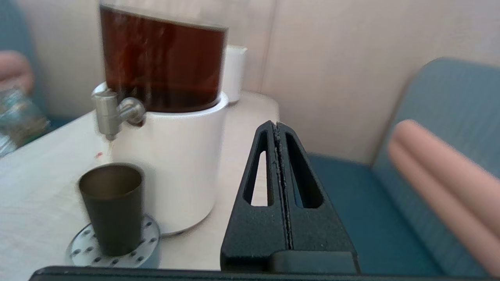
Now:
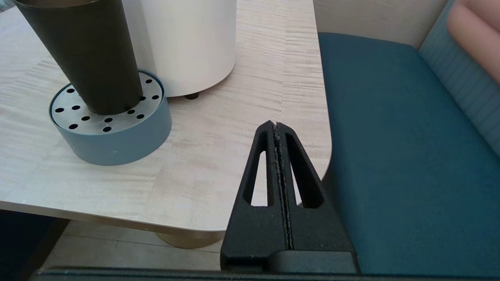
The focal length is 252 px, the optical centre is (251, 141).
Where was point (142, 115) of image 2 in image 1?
[141, 257]
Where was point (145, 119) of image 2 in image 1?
[143, 262]
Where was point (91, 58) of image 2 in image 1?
[117, 221]
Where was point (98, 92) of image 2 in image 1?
[114, 241]
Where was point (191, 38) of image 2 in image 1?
[184, 194]
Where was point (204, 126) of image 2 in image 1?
[187, 261]
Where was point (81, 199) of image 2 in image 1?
out of view
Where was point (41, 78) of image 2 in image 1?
[55, 209]
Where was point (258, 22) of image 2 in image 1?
[235, 159]
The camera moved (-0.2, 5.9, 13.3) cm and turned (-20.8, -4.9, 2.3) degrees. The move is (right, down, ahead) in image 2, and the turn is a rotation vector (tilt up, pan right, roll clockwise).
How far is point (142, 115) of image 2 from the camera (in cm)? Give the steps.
Match in image 1: (141, 257)
Lens distortion: small
Corrected for the turn = (141, 257) rotated by (20.8, 4.9, -2.3) degrees = (177, 160)
Disparity in y = 160 - 115 = 45 px
Pixels from centre = 160 - 141 = 19 px
Depth = (focal length * move down - pixels from centre * move ahead) / disparity = (252 * 5.9 - 19 * 13.3) / 45 = (1486.8 - 252.7) / 45 = 1234.1 / 45 = 27.4 cm
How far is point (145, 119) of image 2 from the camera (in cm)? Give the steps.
Match in image 1: (143, 262)
Lens distortion: small
Corrected for the turn = (143, 262) rotated by (20.8, 4.9, -2.3) degrees = (179, 164)
Disparity in y = 164 - 119 = 45 px
Pixels from centre = 164 - 141 = 23 px
Depth = (focal length * move down - pixels from centre * move ahead) / disparity = (252 * 5.9 - 23 * 13.3) / 45 = (1486.8 - 305.9) / 45 = 1180.9 / 45 = 26.2 cm
